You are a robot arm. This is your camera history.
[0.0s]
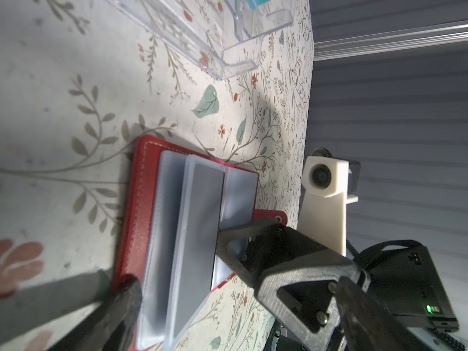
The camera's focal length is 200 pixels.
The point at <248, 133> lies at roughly 215 millimeters from the camera.
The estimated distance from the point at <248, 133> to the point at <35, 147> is 175 millimeters.
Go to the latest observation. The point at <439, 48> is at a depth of 547 millimeters.
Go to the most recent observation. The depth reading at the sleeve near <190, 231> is 117 millimeters.
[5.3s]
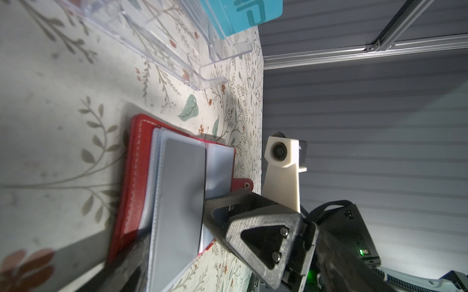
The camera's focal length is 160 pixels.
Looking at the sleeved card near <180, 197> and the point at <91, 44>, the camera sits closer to the point at <91, 44>.
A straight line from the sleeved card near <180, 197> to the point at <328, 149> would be 693 millimeters long.
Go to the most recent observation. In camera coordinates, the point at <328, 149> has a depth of 666 millimeters.
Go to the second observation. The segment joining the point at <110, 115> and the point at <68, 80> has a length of 19 millimeters.
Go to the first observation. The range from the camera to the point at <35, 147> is 62 millimeters.
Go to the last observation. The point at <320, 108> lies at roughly 685 millimeters from the camera.
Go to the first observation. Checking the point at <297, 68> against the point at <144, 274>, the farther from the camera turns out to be the point at <297, 68>.
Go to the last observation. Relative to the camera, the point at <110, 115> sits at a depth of 78 millimeters.
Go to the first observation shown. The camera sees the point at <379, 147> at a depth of 602 millimeters.
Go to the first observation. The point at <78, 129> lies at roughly 72 millimeters from the camera.
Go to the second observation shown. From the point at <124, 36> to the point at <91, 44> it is 19 millimeters.
